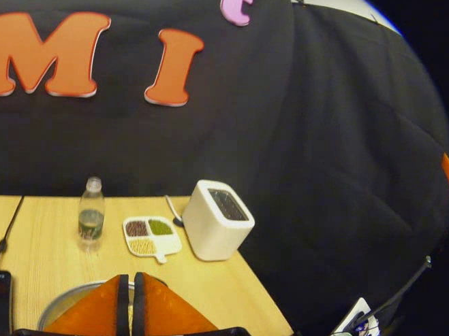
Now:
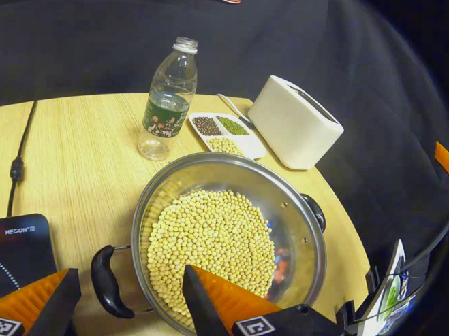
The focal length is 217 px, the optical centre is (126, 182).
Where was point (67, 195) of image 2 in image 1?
[28, 266]
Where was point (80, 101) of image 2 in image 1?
[52, 202]
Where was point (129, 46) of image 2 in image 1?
[92, 161]
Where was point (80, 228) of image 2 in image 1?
[30, 283]
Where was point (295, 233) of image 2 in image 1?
hidden
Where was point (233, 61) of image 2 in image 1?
[178, 167]
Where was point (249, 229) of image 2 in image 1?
hidden
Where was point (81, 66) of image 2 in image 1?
[57, 173]
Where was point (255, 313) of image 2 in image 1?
on the gripper
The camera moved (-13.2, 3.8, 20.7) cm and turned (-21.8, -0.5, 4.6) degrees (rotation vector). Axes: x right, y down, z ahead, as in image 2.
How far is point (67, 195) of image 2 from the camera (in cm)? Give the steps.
Match in image 1: (28, 266)
Lens distortion: too large to triangulate
Depth ≈ 27.0 cm
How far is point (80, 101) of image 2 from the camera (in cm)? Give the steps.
Match in image 1: (52, 202)
Lens distortion: too large to triangulate
Depth ≈ 42.7 cm
